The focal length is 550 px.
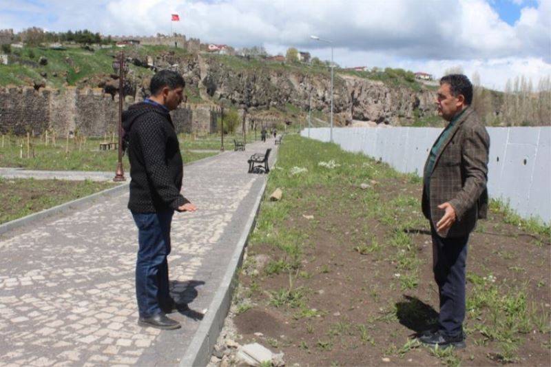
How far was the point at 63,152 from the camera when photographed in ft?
88.9

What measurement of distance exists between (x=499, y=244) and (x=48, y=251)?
231 inches

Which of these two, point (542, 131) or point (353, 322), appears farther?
point (542, 131)

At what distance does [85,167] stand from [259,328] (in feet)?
53.2

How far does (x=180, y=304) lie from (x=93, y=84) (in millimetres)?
59368

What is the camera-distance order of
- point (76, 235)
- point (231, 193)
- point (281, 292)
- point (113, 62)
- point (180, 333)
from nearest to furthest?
point (180, 333) < point (281, 292) < point (76, 235) < point (231, 193) < point (113, 62)

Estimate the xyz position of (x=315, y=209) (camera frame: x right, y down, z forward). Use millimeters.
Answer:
(741, 481, 10172)

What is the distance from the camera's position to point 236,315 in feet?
16.6

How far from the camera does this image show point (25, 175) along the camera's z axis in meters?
16.4

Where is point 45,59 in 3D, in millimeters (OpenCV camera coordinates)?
(-26718, -14378, 64125)

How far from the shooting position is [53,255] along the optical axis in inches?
279

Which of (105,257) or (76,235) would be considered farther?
(76,235)

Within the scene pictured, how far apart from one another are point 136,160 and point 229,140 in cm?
4987

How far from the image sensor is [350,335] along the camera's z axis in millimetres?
4562

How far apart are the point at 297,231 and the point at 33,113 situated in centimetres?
4042

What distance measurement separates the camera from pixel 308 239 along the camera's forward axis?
7.70 metres

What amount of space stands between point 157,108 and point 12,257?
369 centimetres

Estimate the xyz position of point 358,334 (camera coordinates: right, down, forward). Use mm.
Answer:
(687, 1249, 4578)

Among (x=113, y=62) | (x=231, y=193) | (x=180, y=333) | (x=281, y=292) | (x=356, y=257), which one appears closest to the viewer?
(x=180, y=333)

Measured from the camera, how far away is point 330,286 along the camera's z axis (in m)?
5.73

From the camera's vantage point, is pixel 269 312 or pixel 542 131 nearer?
pixel 269 312

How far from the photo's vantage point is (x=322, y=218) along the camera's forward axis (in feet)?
30.5

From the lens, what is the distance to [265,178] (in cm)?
1764
